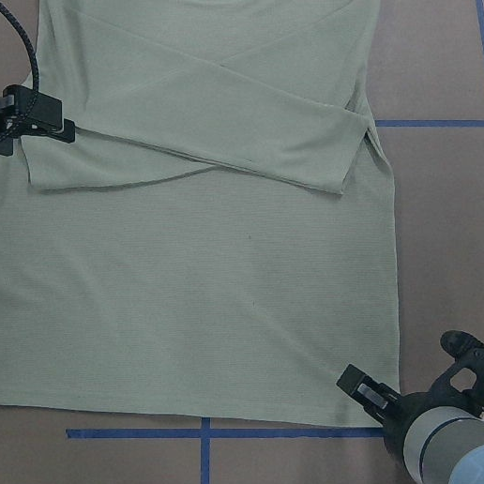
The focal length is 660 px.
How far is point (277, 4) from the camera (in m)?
0.971
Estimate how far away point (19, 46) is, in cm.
94.3
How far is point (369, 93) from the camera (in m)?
0.914
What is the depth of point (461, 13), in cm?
97.4
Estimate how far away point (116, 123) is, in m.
0.891
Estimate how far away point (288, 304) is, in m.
0.809
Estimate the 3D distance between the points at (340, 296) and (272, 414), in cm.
16.4
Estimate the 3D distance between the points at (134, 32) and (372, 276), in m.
0.477
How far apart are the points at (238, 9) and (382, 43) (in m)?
0.214
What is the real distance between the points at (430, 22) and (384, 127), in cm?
19.6
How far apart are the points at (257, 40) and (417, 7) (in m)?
0.248
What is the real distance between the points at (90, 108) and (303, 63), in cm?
30.5
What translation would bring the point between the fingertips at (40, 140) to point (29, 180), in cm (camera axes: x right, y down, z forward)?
-7.0, 3.4, 19.7
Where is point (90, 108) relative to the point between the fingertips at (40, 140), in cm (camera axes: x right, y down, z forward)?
0.3, -6.5, 23.0
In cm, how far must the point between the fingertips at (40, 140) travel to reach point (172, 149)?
24.4
